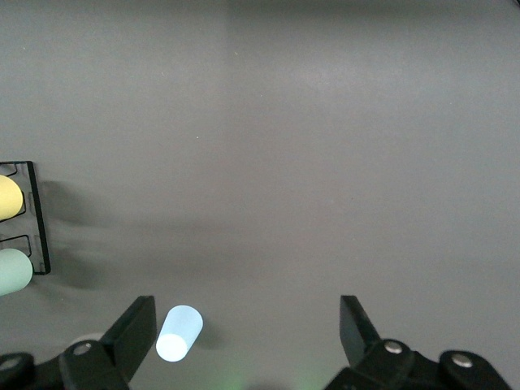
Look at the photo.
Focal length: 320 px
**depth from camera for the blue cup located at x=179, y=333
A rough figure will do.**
56 cm.

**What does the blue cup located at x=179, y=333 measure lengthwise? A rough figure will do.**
11 cm.

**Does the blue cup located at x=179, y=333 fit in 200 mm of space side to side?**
Yes.

